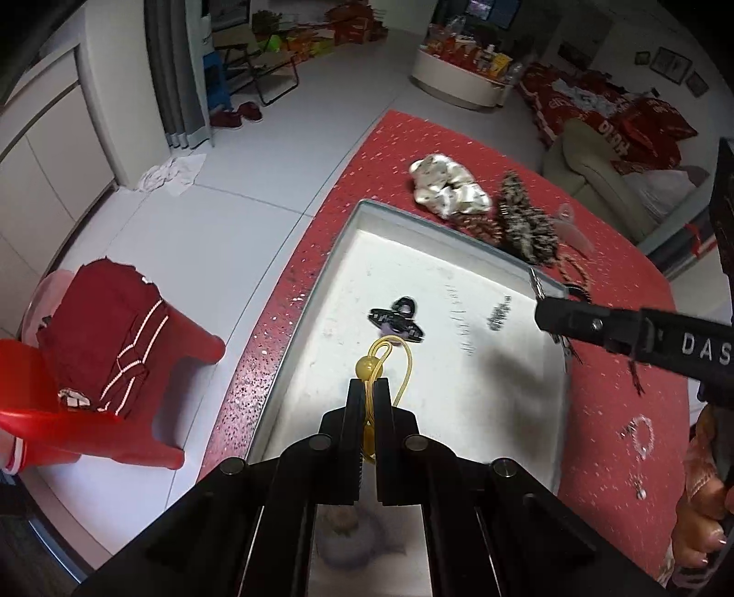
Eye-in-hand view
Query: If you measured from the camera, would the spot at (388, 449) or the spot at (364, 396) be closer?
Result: The spot at (388, 449) is nearer the lens.
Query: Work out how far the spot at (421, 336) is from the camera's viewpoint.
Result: Approximately 209 millimeters.
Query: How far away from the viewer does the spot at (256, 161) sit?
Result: It's roughly 1035 millimeters from the lens.
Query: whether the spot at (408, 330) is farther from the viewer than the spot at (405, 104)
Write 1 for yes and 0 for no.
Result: 0
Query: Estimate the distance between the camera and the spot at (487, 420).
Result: Around 193 millimeters.
